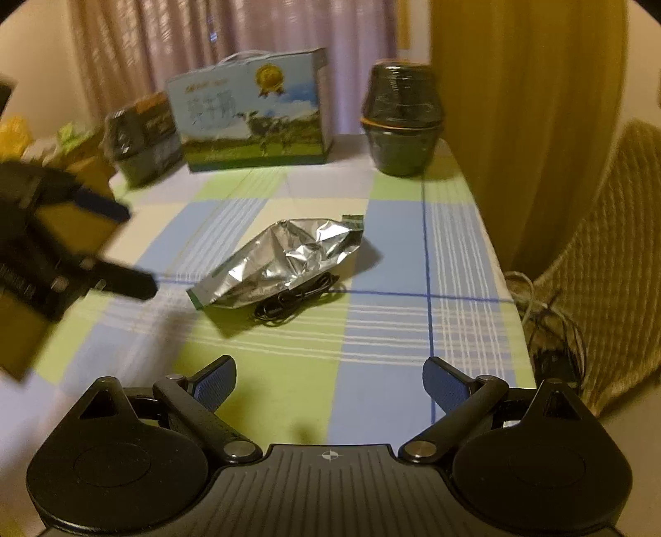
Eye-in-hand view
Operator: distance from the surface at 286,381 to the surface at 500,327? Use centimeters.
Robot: 19.7 centimeters.
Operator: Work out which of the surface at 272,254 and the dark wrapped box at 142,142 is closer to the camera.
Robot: The surface at 272,254.
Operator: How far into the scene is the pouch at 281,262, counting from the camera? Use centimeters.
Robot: 28.6 centimeters.
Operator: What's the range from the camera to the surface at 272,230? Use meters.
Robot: 0.295 meters.
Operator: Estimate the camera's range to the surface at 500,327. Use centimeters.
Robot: 25.4 centimeters.
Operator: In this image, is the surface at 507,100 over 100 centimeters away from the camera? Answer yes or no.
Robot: No.
